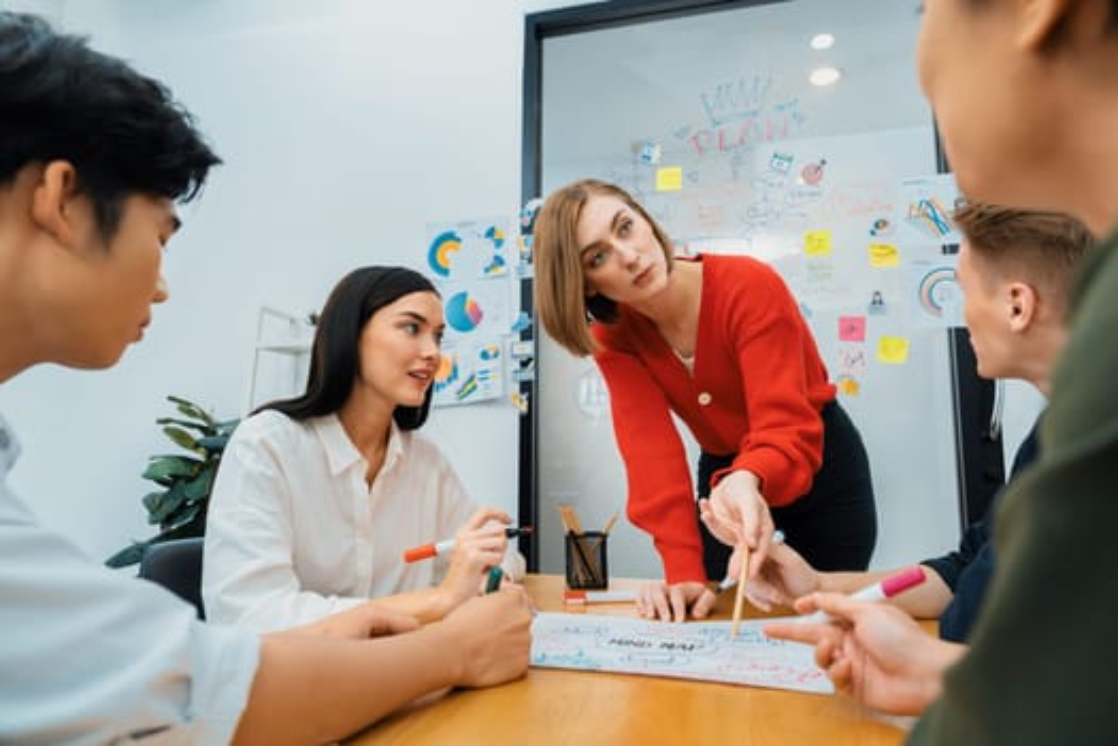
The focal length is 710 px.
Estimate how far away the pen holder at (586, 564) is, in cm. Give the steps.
Endpoints: (586, 530), (586, 590)
True size ≈ 11.3 cm
Apparent size = 590 − 530 = 60 px
Depth = focal length × true size ÷ apparent size = 710 × 11.3 ÷ 60 = 133.7 cm
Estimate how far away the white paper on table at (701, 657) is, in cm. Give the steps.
Endpoints: (531, 629), (813, 656)
True size ≈ 35.6 cm
Apparent size = √((813 − 531)² + (656 − 629)²) = 283 px
Depth = focal length × true size ÷ apparent size = 710 × 35.6 ÷ 283 = 89.3 cm
